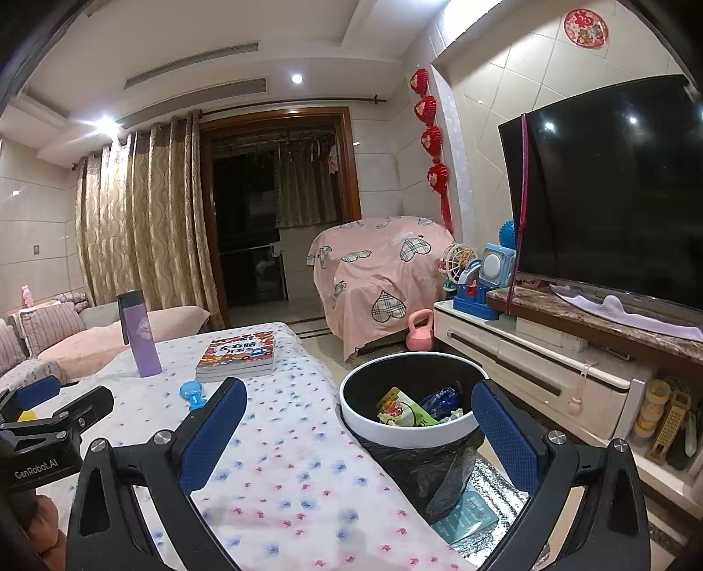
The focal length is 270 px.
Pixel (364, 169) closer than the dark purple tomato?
I don't see any dark purple tomato in this image.

Locate the bin and estimate the distance from the camera (cm).
(409, 433), 25 cm

Does pixel (394, 245) fall at a range of less than 100 cm from the camera?
No

Estimate the distance that separates pixel (247, 273) and pixel (205, 210).
154 cm

